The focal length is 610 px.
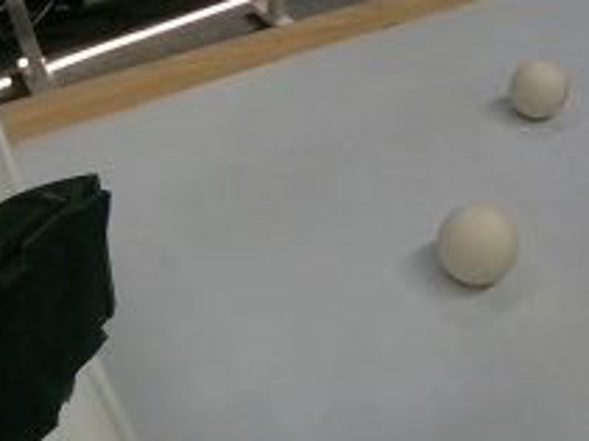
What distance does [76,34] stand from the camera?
6.462ft

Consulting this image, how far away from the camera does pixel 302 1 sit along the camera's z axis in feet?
6.95

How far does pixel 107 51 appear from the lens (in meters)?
1.89

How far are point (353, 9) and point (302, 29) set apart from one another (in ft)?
0.23

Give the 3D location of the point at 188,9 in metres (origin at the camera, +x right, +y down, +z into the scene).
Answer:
(-0.363, -0.728, 2.085)

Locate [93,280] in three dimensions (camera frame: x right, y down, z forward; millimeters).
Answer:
(-27, 8, 84)

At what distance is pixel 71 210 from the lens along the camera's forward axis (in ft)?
0.26

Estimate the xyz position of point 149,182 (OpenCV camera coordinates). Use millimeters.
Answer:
(-87, -23, 377)

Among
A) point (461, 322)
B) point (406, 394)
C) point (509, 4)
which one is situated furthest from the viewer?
point (509, 4)

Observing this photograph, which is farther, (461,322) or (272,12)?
(272,12)

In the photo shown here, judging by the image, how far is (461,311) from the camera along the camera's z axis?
29.2cm

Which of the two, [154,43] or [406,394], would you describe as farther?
[154,43]

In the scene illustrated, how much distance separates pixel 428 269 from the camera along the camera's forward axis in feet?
1.03

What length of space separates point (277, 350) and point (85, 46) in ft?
6.09

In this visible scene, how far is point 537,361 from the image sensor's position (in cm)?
26.9

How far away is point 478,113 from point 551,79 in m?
0.06

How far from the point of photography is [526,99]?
0.40 meters

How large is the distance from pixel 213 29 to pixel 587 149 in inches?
68.85

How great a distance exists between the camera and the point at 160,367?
0.28 metres

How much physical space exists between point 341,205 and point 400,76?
161 mm

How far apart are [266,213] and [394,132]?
11.6 centimetres

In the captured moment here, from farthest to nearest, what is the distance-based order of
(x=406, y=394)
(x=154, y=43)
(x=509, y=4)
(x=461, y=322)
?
(x=154, y=43)
(x=509, y=4)
(x=461, y=322)
(x=406, y=394)

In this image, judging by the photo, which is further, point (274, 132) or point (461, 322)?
point (274, 132)
